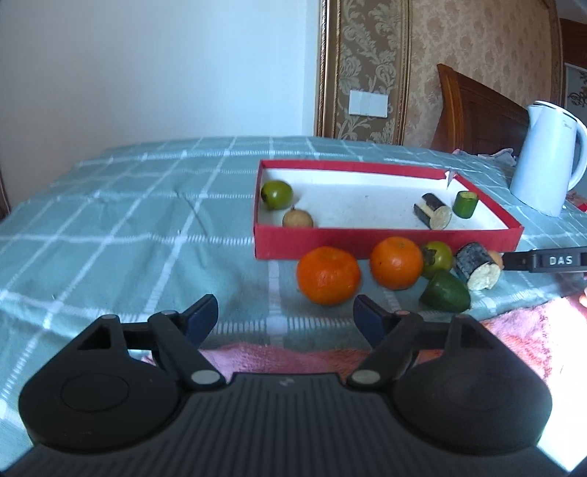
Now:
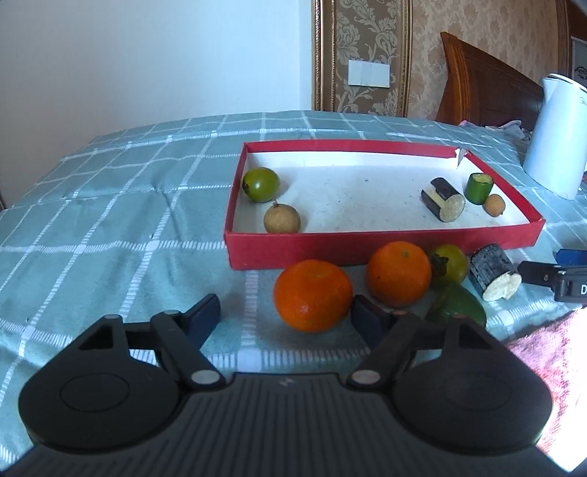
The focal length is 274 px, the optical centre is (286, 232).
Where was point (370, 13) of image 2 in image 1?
[372, 45]
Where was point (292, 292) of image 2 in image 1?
[314, 268]
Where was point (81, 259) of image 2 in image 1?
[110, 248]
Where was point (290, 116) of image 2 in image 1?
[295, 141]
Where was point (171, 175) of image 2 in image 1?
[191, 184]
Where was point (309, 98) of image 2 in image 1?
[311, 125]
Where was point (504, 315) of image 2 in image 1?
[487, 301]
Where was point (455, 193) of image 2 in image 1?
[443, 205]
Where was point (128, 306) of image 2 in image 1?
[162, 285]
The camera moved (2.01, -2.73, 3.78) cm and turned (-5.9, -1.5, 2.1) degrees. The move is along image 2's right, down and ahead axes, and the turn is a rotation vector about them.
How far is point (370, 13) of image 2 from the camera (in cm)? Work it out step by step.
Same point in image 1: (372, 45)
Lens distortion: too large to triangulate
Estimated depth: about 66.0 cm
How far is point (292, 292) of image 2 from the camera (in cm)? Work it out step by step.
Same point in image 1: (314, 268)
Lens distortion: small
Without the rotation = (314, 268) rotated by (5.9, 1.5, -2.1) degrees = (322, 238)
Parallax in y = 238 - 292 = -54 px
Pixels from centre = 238 - 232 = 6 px
Depth = (focal length * move down - pixels from centre * move ahead) / parallax = (274 * (-2.73) - 6 * 3.78) / (-54) = (-748.02 - 22.68) / (-54) = -770.7 / (-54) = 14.3 cm
